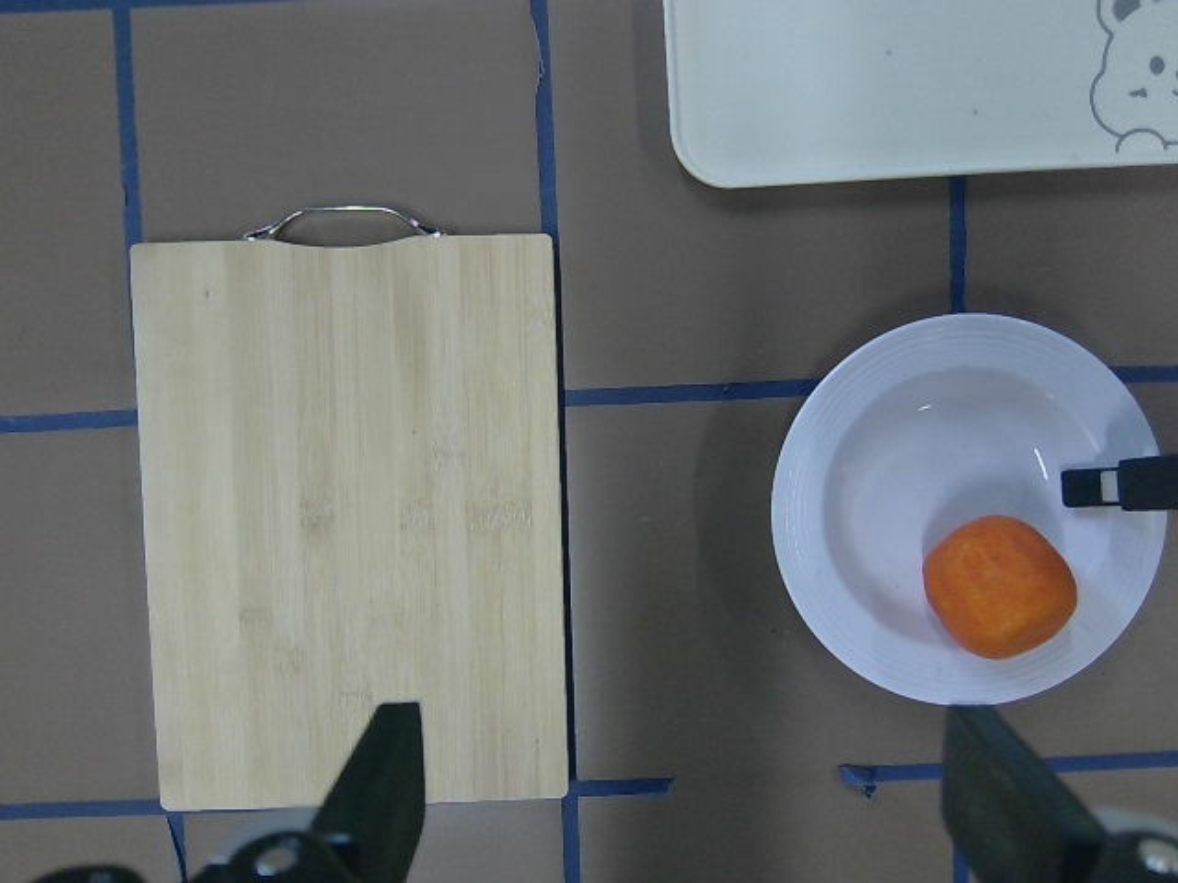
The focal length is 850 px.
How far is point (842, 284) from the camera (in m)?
0.504
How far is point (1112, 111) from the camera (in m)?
0.499
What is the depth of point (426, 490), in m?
0.495
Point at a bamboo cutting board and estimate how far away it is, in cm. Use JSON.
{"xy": [350, 449], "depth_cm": 49.3}
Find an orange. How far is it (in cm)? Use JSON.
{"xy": [1000, 587], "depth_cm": 45.2}
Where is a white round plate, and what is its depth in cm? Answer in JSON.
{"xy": [950, 422], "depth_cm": 49.9}
